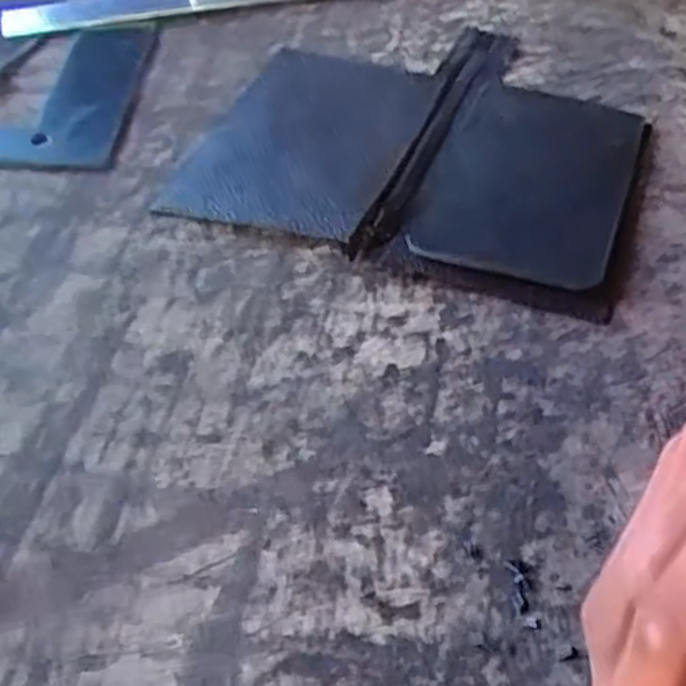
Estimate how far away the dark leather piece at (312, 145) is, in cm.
39.8
